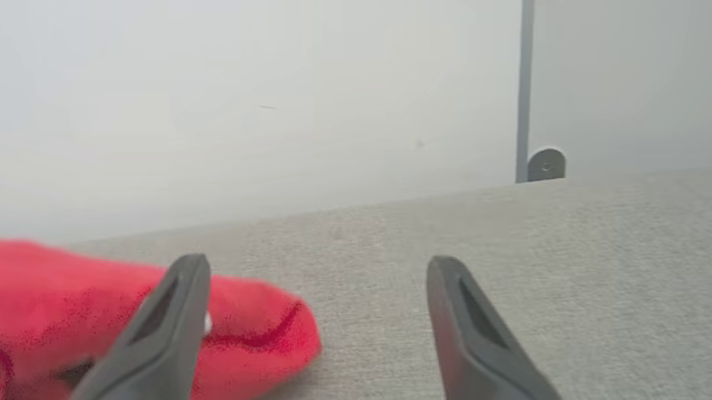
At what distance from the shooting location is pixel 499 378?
0.081 m

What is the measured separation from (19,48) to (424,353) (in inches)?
18.59

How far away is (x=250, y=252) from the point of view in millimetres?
349

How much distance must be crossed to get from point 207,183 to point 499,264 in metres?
0.361

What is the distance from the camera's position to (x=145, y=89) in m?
0.525

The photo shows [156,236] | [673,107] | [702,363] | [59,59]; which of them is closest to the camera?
[702,363]

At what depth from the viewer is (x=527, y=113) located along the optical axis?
0.617 m

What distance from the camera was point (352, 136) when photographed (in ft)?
1.867

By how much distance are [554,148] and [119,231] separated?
49.8cm

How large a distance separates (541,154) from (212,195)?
37.2cm

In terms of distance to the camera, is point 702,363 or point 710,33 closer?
point 702,363

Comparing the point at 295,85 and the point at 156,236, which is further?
the point at 295,85

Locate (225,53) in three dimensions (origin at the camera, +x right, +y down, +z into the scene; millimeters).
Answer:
(-124, -140, 516)

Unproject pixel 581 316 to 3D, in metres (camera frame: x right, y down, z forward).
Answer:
(0.104, 0.054, 0.271)

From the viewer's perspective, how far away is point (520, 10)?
0.522m

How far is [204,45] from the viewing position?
1.674ft

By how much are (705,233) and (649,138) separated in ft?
1.231

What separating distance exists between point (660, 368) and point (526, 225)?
0.119 metres

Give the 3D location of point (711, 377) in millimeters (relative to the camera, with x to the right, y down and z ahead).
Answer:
(141, 71, 234)

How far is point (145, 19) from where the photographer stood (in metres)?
0.494

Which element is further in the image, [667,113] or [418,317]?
[667,113]

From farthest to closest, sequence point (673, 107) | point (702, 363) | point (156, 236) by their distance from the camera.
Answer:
point (673, 107) > point (156, 236) > point (702, 363)

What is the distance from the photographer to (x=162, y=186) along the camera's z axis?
0.577 m
